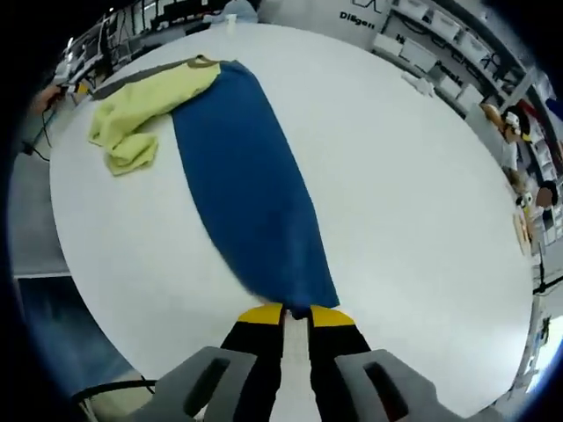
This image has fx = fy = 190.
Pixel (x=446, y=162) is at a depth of 27.7 cm.
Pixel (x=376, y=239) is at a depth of 17.6 cm.
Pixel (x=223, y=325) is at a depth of 12.4 cm.
